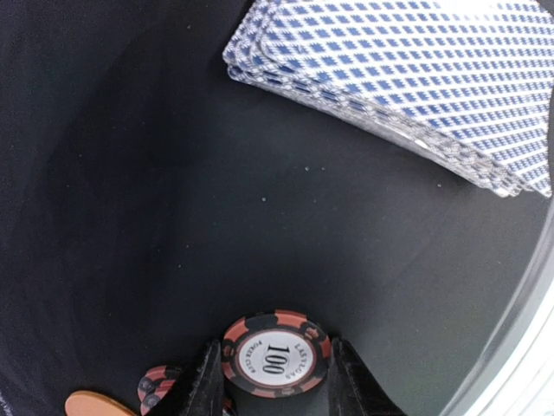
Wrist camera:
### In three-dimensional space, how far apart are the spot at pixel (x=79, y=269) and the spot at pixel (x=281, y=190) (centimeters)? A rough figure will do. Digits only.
8

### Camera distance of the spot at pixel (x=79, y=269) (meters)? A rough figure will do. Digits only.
0.09

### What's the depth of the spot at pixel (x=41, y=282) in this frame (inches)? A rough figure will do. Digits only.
4

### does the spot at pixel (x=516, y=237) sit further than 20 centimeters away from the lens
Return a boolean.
False

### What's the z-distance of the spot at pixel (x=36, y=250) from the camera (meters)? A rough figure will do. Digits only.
0.09

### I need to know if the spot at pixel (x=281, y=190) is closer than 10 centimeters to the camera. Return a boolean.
True

